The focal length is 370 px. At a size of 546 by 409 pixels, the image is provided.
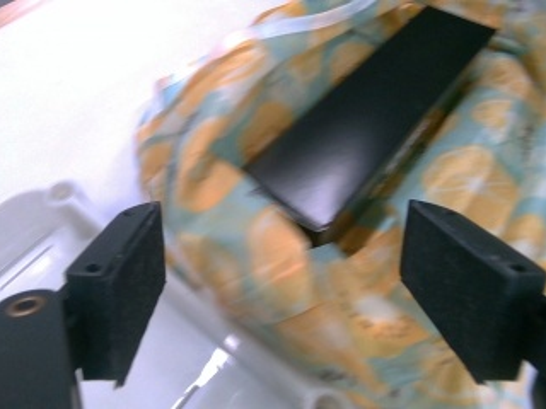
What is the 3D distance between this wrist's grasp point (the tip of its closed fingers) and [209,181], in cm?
4.3

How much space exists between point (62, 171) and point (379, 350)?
218 millimetres

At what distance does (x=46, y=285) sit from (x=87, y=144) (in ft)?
0.343

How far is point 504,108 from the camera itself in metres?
0.217

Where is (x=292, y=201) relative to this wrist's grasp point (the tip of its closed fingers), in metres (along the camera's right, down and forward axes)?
(0.008, -0.009, 0.048)

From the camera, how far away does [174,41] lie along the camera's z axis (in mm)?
313

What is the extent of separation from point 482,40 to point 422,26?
0.114ft

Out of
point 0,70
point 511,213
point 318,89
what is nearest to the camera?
point 511,213

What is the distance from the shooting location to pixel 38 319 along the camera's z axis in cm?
5.9

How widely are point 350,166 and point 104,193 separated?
0.152 m

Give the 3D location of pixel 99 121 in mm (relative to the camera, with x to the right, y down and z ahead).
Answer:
(-127, -61, 261)

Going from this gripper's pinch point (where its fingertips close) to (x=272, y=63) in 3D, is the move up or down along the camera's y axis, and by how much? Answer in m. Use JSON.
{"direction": "up", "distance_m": 0.077}

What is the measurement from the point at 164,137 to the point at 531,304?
14.7 cm

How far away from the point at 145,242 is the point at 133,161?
0.175 metres

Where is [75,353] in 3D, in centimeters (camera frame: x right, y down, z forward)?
(-3.7, 2.8, 6.7)

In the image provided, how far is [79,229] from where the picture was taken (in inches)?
7.89

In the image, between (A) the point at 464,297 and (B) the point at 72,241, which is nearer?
(A) the point at 464,297

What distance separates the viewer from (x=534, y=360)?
7.1 centimetres

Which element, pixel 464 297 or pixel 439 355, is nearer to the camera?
pixel 464 297

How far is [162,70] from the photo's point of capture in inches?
11.53

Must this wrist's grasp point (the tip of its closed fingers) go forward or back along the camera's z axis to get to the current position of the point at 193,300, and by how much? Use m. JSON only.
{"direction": "forward", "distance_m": 0.041}

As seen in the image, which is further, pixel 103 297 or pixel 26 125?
pixel 26 125

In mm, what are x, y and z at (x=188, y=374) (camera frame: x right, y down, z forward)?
(-40, 79, 170)

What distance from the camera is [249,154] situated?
18.6 cm

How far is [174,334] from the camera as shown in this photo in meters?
0.179

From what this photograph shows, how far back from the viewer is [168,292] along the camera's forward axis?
0.570ft

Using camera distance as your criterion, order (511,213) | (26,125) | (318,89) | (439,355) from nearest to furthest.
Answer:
(439,355)
(511,213)
(318,89)
(26,125)
